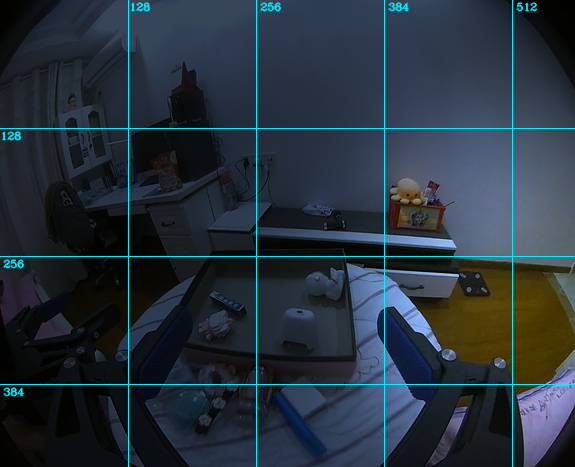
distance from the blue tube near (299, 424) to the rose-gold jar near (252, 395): 7 cm.
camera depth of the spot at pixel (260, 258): 46 cm.
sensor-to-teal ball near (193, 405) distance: 22 cm.
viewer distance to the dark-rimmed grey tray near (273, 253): 45 cm.
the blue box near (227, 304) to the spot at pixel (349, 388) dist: 25 cm.
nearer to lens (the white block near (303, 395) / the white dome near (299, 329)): The white block.
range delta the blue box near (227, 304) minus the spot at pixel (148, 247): -171 cm.
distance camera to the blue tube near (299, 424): 20 cm.
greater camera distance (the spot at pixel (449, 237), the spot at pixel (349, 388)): The spot at pixel (449, 237).
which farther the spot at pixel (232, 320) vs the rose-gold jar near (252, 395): The spot at pixel (232, 320).
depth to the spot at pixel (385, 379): 24 cm.
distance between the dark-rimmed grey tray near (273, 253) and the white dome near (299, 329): 19 cm.
